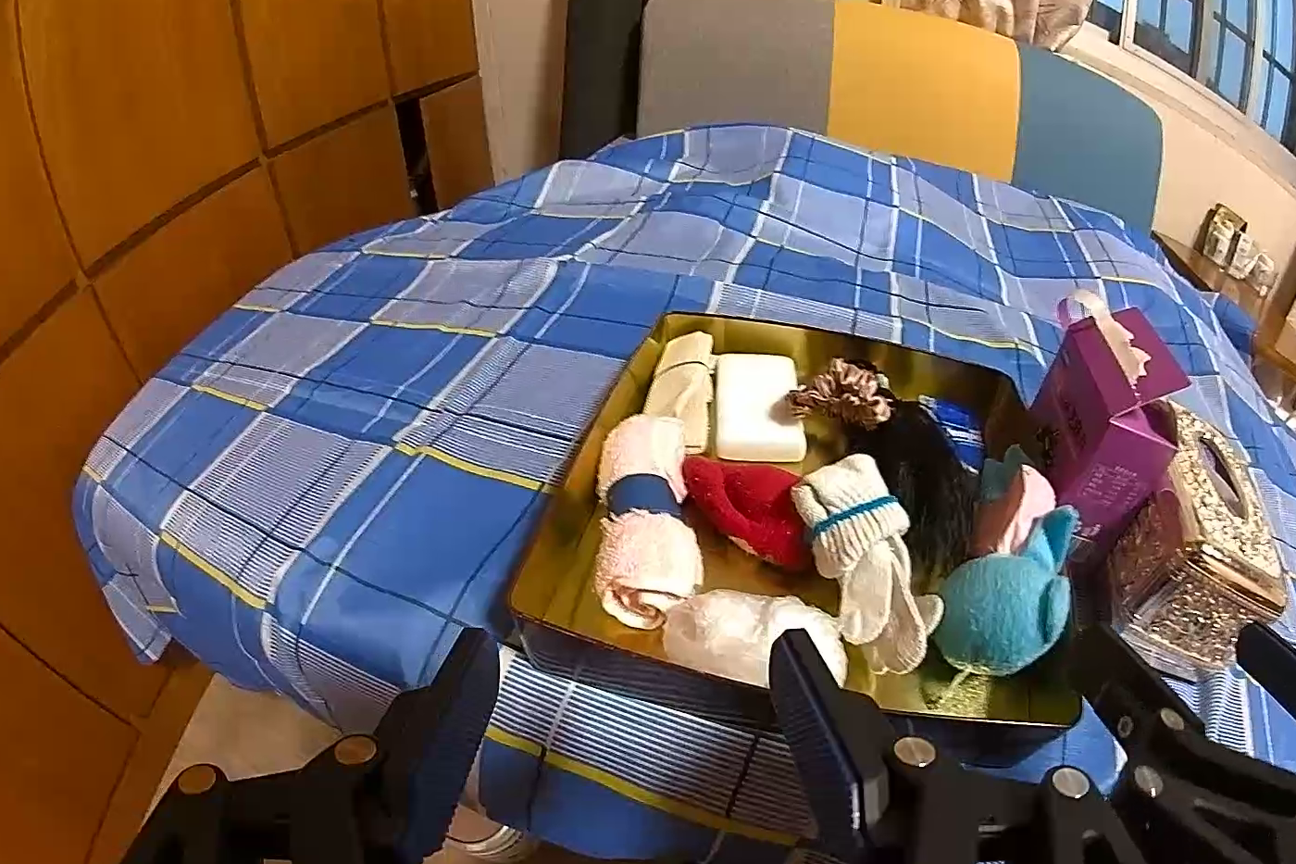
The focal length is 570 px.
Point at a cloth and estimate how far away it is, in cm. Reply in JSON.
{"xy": [683, 369], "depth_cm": 40.2}
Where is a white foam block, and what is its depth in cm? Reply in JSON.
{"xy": [755, 422], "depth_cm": 36.8}
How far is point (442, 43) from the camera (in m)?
1.015
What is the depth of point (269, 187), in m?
0.729
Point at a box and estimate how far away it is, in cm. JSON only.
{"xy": [570, 635], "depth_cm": 23.7}
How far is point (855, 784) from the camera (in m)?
0.069
